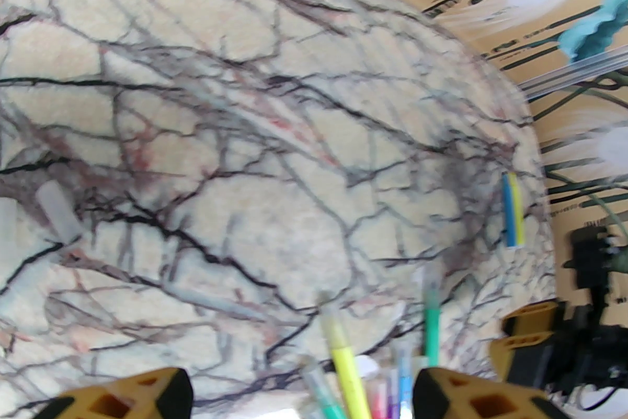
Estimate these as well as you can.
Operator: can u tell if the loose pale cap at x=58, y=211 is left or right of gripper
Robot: left
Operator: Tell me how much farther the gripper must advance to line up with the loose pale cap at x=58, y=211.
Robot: That'd be 3.6 inches.
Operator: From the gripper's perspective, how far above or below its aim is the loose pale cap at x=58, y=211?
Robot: Target offset 0.4 inches up.
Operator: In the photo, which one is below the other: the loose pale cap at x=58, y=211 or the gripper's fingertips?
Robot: In the photo, the gripper's fingertips are below the loose pale cap at x=58, y=211.
